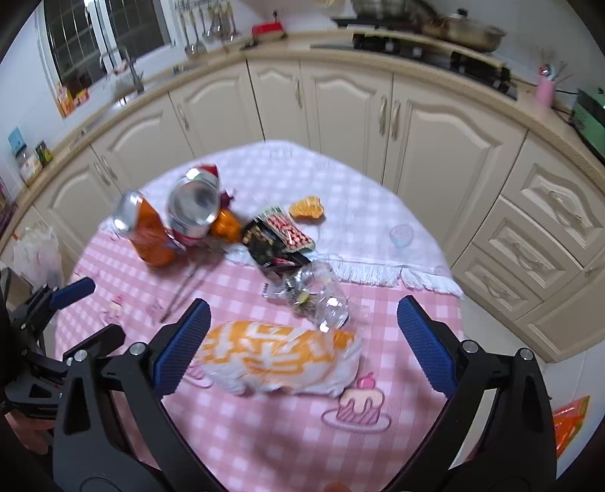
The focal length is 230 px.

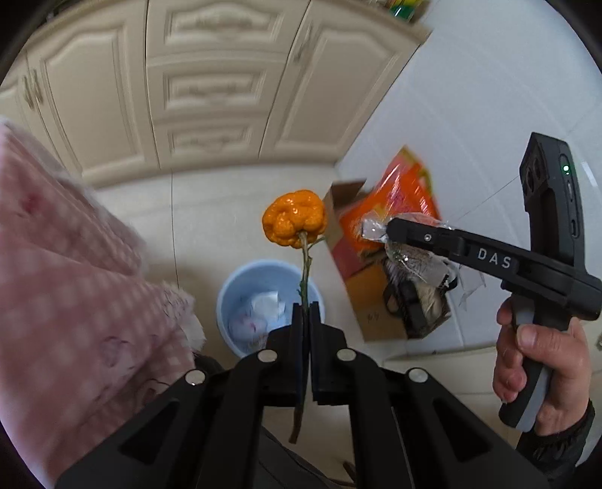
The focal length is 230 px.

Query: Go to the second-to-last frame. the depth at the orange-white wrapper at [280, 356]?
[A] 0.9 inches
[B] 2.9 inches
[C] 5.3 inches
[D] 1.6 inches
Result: [C]
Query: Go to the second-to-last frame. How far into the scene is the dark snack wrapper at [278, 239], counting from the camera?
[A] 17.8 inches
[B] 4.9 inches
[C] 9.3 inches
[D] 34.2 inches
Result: [C]
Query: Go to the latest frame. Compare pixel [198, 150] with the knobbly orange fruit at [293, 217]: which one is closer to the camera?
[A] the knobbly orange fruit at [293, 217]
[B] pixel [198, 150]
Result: [A]
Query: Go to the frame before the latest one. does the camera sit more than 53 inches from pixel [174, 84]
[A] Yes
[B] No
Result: [B]
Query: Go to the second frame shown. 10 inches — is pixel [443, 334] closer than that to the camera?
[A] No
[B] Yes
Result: [A]
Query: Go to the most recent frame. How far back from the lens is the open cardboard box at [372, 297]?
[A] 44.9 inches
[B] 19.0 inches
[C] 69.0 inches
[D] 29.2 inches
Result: [D]
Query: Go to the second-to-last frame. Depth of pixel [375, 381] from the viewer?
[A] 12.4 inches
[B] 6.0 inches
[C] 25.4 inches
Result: [B]
